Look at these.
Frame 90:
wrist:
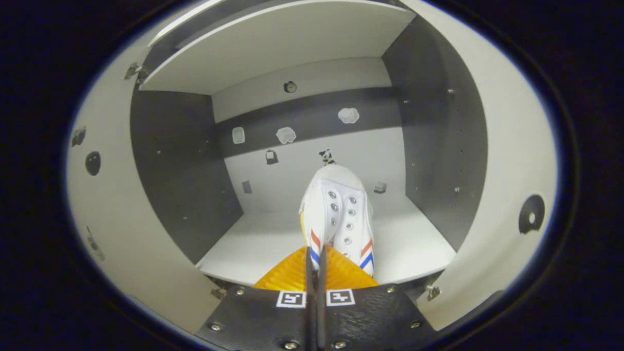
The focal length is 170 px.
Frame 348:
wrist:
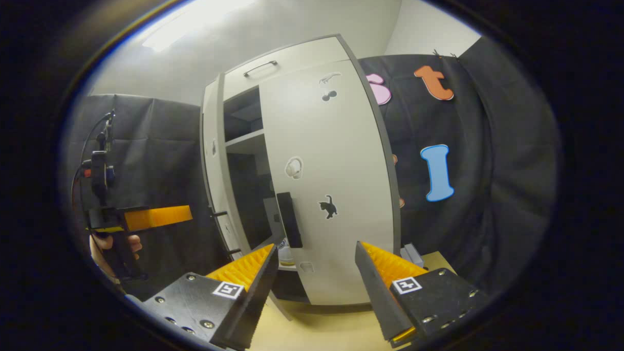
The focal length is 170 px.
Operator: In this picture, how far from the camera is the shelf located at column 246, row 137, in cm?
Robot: 45 centimeters
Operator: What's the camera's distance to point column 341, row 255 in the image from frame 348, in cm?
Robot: 37 centimeters
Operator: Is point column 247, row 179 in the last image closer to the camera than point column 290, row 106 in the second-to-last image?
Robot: No
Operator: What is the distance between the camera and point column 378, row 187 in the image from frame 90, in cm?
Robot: 58 centimeters
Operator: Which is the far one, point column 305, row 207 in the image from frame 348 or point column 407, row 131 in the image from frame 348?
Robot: Point column 407, row 131 in the image from frame 348
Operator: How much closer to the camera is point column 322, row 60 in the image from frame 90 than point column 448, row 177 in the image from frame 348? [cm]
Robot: 15 centimeters
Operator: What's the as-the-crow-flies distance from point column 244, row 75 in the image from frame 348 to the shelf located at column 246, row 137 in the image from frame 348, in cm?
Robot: 24 centimeters
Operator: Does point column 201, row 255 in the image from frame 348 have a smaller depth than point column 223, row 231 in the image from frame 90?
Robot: No
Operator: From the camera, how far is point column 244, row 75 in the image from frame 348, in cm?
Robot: 40 centimeters
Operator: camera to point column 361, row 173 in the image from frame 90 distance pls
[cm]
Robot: 58 centimeters
